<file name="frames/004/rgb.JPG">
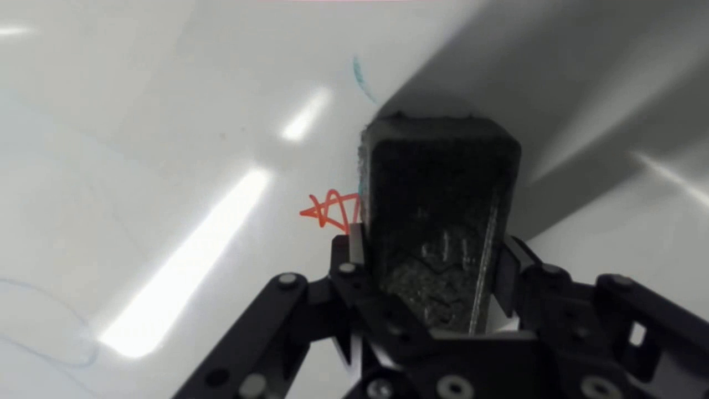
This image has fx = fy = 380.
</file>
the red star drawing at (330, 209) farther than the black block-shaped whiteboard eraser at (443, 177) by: 1.9 in.
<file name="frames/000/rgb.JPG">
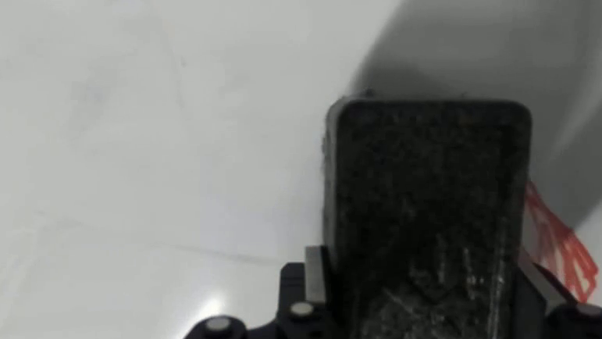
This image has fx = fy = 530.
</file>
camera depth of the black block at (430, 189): 5.5 in.
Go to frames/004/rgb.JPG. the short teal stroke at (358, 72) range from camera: 6.0 in.
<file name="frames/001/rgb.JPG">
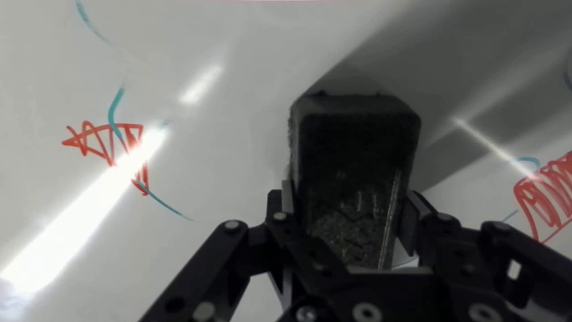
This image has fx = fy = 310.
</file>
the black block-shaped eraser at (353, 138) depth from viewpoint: 4.9 in.
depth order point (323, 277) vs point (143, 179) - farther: Point (143, 179).
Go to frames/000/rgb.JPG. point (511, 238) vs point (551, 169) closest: Point (511, 238).
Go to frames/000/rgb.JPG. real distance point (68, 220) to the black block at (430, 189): 4.7 in.
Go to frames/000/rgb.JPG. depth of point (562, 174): 6.8 in.
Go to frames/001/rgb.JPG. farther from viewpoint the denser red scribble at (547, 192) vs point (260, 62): The denser red scribble at (547, 192).
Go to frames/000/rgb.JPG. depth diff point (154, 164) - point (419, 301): 1.4 in.
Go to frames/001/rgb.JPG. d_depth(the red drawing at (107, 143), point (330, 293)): 3.0 in.
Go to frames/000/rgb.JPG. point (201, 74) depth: 6.9 in.
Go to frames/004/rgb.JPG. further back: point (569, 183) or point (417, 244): Point (569, 183).
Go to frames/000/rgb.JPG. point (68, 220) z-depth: 7.1 in.
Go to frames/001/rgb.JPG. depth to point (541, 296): 3.9 in.
